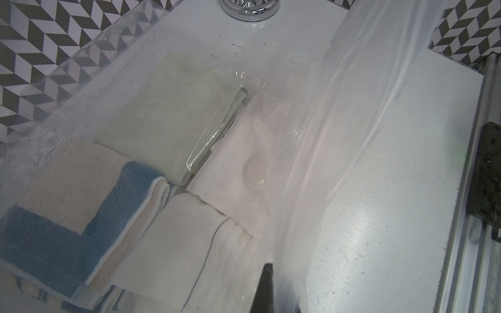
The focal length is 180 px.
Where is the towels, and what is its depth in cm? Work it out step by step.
Position in the image: (167, 114)
Edge pixels: (139, 161), (209, 66)
Apparent span = √((209 - 139)² + (161 - 66)²) = 118 px
True span ≈ 21.7 cm
Depth = focal length × true span / apparent span = 180 × 21.7 / 118 = 33.1 cm
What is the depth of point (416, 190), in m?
0.30
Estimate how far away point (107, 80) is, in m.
0.35
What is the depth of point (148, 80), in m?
0.34
